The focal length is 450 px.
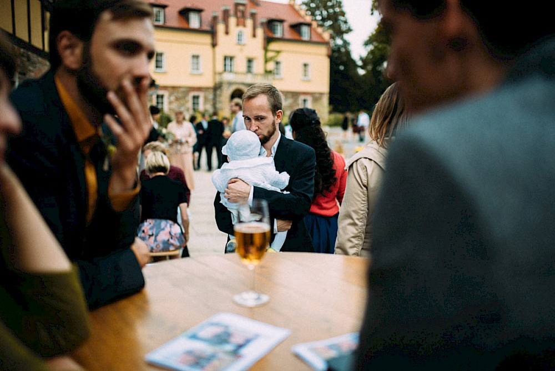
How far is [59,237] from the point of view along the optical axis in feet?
3.44

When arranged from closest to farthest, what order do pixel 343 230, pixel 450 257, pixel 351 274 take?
pixel 450 257 → pixel 351 274 → pixel 343 230

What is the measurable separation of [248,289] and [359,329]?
901 mm

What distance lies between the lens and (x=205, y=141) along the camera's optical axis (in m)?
13.4

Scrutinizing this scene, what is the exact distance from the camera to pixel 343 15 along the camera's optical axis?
44.1 m

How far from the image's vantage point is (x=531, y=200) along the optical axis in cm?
52

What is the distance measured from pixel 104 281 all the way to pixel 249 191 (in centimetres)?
141

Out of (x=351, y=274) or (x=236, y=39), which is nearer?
(x=351, y=274)

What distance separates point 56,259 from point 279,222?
6.62 ft

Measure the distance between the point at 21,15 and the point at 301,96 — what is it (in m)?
31.8

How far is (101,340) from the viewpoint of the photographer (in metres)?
1.13

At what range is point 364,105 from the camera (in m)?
42.4

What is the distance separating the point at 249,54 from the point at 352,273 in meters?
33.3

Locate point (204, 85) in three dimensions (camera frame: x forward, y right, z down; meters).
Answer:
(32.38, -5.22, -7.13)

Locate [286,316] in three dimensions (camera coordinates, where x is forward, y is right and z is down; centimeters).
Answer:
(130, 2, 38)

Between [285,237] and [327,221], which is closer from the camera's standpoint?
[285,237]

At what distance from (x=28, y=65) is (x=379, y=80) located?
128 ft

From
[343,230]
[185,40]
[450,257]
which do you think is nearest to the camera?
[450,257]

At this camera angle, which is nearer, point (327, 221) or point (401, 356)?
point (401, 356)

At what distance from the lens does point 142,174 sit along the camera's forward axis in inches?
190

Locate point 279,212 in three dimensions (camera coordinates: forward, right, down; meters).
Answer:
(2.70, 0.01, 0.16)

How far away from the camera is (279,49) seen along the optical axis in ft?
114

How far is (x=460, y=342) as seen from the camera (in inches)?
22.2
